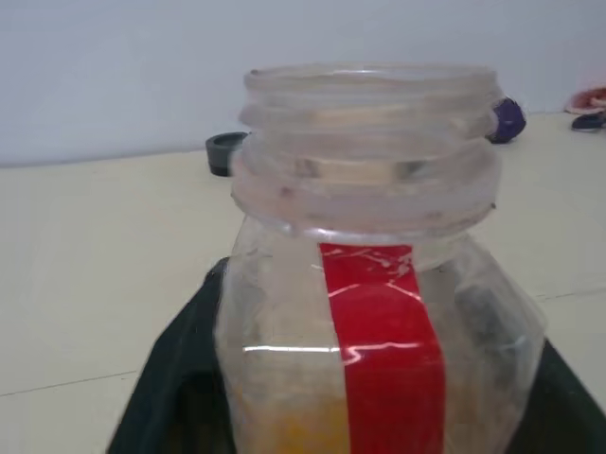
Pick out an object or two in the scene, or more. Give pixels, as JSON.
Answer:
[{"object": "bottle", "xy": [369, 190]}]

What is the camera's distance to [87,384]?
200 mm

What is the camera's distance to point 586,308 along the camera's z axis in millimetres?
229

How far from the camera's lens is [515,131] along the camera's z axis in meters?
0.47

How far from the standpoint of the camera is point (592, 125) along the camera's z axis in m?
0.53
